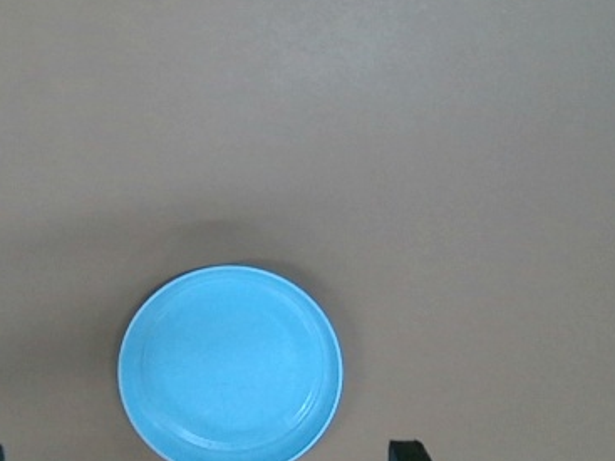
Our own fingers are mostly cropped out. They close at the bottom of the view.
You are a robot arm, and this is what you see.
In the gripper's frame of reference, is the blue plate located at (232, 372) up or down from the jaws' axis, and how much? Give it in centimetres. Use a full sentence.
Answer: It's 12.9 cm down.
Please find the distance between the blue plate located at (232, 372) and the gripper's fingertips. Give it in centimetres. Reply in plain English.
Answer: Distance from the fingertips to the blue plate located at (232, 372): 43.4 cm.
